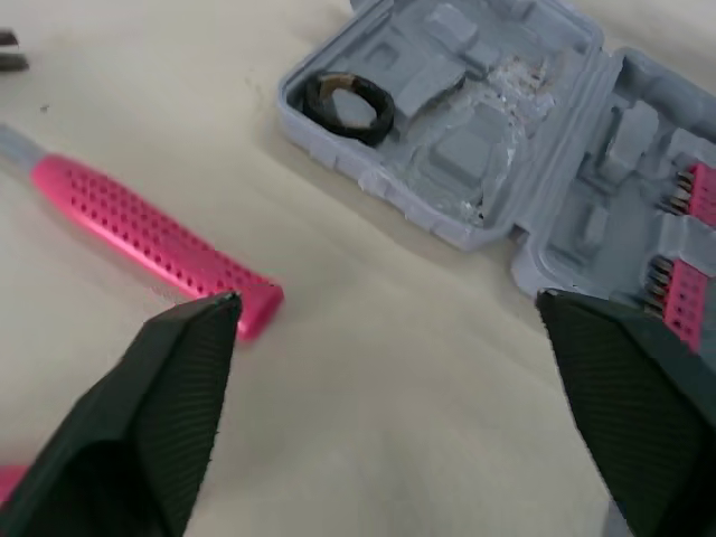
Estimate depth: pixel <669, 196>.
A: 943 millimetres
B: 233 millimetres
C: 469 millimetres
B
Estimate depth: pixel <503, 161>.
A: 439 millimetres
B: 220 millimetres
B
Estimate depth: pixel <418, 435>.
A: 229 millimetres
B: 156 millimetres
B
